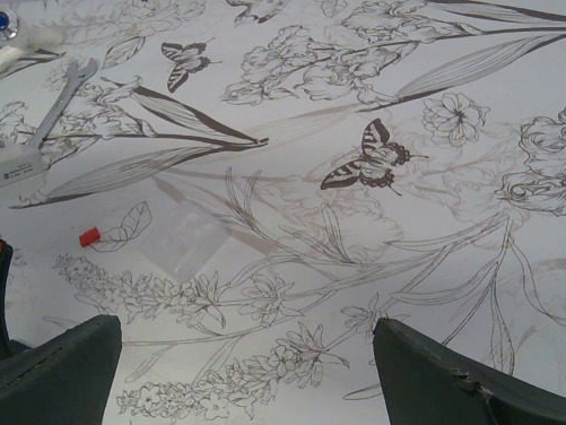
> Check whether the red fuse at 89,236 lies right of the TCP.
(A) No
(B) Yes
(A)
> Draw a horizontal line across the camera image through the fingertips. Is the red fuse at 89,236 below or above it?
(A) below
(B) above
(B)
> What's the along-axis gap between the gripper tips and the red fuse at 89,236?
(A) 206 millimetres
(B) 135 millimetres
(A)
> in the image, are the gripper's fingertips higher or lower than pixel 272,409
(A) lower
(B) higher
(B)
